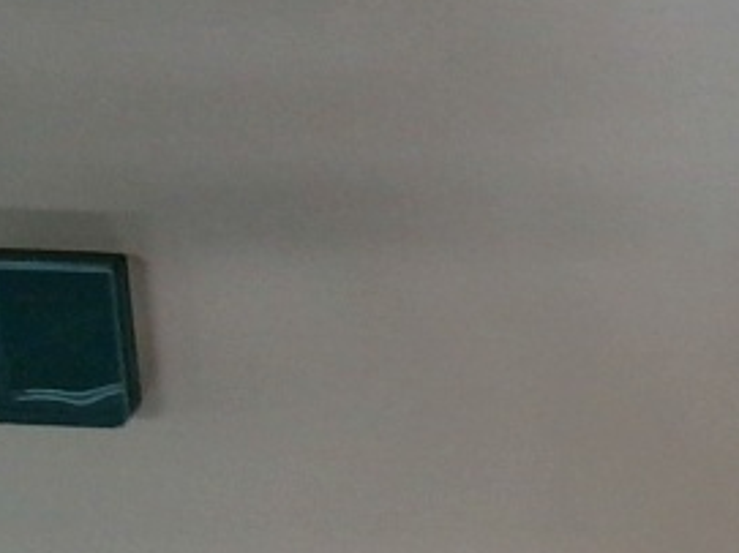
From the viewpoint of this photo, the point at (563, 159) is 45.2 centimeters away.
The real-world distance between the point at (494, 467) and the point at (244, 58) is approximately 22.3 centimeters.
As for the point at (661, 153) and the point at (494, 467), the farther away is the point at (494, 467).
The point at (244, 58) is at a depth of 46.7 centimeters.
Seen from the camera, the point at (140, 222) lies at a depth of 50.6 centimeters.
